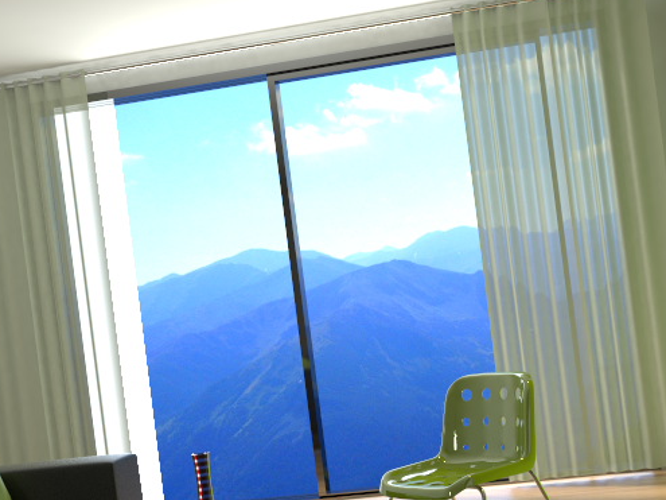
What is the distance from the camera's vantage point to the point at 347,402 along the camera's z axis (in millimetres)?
12894

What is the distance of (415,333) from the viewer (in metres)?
12.8

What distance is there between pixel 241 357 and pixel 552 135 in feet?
23.4

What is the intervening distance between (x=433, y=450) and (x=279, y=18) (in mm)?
7343

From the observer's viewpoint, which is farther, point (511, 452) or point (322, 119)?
point (322, 119)

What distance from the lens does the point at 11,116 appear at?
7039 millimetres

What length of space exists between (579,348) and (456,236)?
6538 millimetres

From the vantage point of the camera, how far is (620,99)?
6262 mm

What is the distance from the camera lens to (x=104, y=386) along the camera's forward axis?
685 centimetres

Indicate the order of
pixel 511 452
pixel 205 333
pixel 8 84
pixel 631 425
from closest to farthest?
pixel 511 452 → pixel 631 425 → pixel 8 84 → pixel 205 333

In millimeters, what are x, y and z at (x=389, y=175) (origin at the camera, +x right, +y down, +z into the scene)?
(615, -797, 12914)

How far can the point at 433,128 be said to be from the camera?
12842 millimetres

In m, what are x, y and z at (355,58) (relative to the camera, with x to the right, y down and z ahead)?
(0.13, -1.06, 6.68)

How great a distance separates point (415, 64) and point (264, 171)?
6.55 ft

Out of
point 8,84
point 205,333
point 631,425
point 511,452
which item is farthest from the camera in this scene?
point 205,333

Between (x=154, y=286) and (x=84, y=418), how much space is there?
5.83 meters

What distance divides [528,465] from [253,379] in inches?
345

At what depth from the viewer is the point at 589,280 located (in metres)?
6.27

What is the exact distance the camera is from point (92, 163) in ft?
22.6

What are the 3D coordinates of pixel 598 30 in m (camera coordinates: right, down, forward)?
(1.39, -1.15, 6.26)

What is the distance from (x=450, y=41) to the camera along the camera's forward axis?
21.5 ft

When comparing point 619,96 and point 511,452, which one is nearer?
point 511,452

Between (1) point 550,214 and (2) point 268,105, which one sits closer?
(1) point 550,214
